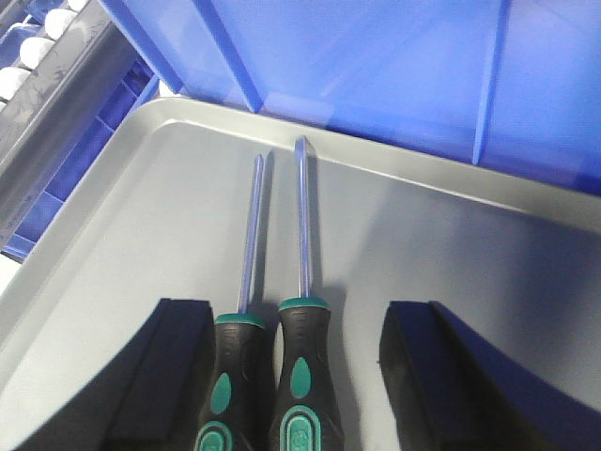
Q1. Which object has the greater depth, the point at <40, 58> or the deep blue bin located at <375, 66>?
A1. point at <40, 58>

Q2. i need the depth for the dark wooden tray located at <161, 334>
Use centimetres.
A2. not in frame

Q3. which is nearer, the point at <389, 54> or the point at <329, 119>
A3. point at <389, 54>

Q4. Estimate the real-world distance between the grey tray located at <450, 263> and the point at <448, 101>. Use centimetres.
A4. 7.9

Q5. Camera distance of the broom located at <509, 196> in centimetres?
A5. not in frame

